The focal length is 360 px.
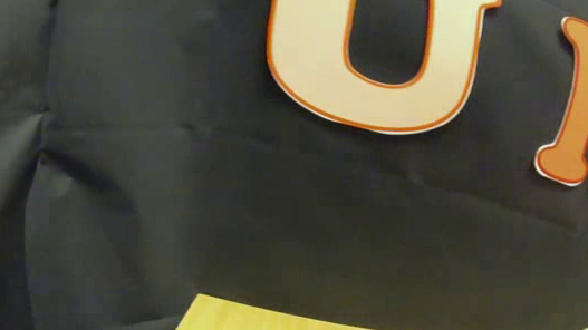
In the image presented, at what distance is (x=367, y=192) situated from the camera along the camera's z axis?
1.765ft

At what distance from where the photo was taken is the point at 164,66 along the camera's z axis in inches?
19.62

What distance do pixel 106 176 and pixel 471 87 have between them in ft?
1.858

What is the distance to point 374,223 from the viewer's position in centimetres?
55.0

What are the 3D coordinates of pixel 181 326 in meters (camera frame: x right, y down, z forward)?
(-0.186, 0.314, 0.532)

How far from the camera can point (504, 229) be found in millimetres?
513

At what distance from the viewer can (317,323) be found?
0.621 meters

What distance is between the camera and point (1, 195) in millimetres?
389

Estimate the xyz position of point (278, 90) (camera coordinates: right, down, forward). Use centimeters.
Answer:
(-1.9, -12.5, 52.1)

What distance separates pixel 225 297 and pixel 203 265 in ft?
0.294

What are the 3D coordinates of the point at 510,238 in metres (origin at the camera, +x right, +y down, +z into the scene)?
(0.374, 0.116, 0.515)

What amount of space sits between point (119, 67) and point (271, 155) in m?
0.274

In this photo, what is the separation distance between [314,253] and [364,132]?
0.785 ft

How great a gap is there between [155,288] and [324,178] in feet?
1.221

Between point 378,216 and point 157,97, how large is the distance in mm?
395

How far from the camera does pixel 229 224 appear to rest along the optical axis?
57.8cm

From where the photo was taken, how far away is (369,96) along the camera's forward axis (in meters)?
0.498

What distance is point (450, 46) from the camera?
0.460 metres
